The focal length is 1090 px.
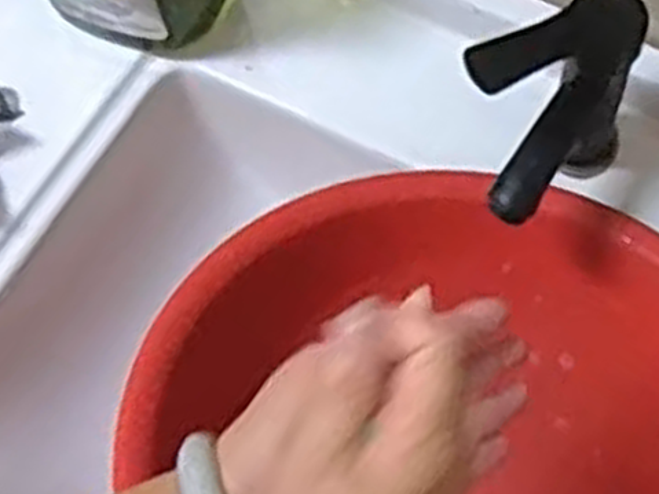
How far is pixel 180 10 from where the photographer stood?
2.330 feet

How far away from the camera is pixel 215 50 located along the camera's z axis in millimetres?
754

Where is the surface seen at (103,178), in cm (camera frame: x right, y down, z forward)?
(-14.0, -4.5, 70.9)

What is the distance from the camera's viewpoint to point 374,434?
0.41 m

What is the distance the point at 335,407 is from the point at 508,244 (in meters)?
0.29

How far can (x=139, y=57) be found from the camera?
2.396ft

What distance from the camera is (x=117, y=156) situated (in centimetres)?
71.3

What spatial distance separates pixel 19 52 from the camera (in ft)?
2.43

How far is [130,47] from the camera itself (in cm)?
73.4

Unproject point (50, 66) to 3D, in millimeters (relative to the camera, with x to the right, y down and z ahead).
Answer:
(-182, -120, 737)

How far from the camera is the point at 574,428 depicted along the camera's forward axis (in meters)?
0.65

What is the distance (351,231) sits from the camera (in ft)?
2.14

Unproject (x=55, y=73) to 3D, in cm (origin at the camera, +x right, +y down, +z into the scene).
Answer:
(-17.7, -11.5, 73.5)

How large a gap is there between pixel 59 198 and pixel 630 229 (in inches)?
13.96
